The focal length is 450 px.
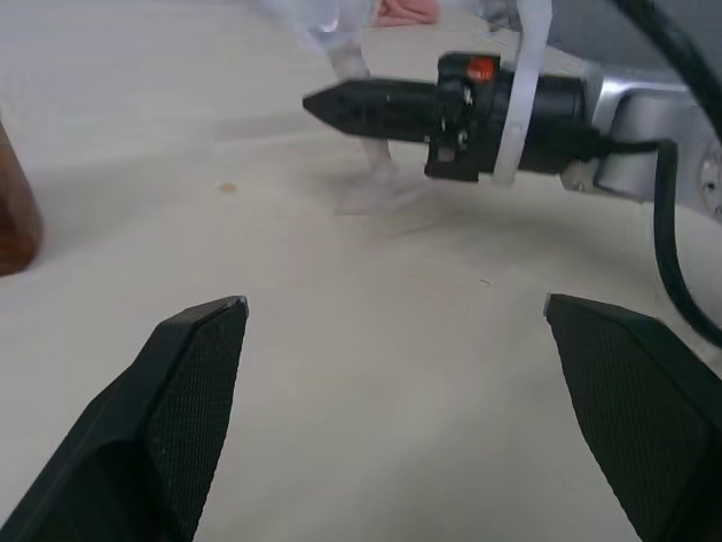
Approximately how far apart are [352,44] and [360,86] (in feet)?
0.068

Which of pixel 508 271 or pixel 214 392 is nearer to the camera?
pixel 214 392

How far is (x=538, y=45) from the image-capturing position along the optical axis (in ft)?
0.633

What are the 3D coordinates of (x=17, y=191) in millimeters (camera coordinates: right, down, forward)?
(-154, -36, 200)

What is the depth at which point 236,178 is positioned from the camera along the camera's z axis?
27.9 cm

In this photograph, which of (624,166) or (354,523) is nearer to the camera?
(354,523)

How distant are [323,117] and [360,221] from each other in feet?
0.205

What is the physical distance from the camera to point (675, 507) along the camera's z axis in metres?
0.062

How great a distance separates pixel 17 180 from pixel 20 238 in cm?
3.0

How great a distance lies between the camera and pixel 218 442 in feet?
0.266

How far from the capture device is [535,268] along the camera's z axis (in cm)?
24.1

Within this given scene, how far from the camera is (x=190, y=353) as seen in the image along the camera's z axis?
71mm

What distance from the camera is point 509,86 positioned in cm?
20.6

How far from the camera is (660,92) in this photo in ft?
0.635

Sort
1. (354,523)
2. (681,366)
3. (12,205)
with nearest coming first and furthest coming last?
(681,366) < (354,523) < (12,205)

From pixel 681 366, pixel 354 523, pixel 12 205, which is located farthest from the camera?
pixel 12 205

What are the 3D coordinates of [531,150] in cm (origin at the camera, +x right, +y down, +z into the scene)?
(8.3, -5.9, 21.9)

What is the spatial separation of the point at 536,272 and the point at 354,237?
99 mm

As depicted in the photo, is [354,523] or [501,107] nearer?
[354,523]

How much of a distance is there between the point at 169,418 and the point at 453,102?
19.3 cm

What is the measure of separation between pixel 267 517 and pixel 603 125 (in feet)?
0.690

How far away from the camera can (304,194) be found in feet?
0.899

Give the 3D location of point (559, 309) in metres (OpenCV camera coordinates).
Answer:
(0.044, 0.009, 0.099)
